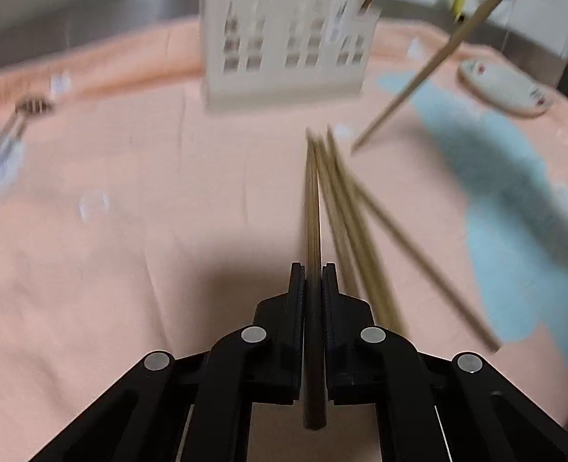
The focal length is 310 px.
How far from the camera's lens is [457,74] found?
432mm

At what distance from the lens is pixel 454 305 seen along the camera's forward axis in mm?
172

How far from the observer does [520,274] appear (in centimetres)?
18.7

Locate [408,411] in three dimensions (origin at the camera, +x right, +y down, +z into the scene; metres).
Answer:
(0.024, 0.038, 0.054)

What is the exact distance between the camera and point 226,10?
0.723ft

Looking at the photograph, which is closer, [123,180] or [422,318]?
[422,318]

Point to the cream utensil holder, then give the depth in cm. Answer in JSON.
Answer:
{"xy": [285, 48], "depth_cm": 26.5}

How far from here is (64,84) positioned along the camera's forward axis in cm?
30.4

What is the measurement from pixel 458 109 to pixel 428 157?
16.1 centimetres

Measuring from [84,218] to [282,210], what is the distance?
0.15m

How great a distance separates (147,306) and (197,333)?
0.110 feet

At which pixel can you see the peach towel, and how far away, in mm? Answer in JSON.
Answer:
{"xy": [107, 272], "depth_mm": 172}

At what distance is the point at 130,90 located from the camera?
1.061 feet

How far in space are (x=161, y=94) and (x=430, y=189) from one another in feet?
1.00

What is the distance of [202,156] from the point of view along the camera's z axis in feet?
0.82

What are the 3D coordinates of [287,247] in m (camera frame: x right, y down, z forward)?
(0.002, 0.010, 0.197)

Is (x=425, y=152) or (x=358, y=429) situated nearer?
(x=358, y=429)

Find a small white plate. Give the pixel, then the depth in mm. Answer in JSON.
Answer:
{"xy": [504, 91], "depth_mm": 420}

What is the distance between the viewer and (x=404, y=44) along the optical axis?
1.396 feet

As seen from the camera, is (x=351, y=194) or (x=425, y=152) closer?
(x=351, y=194)
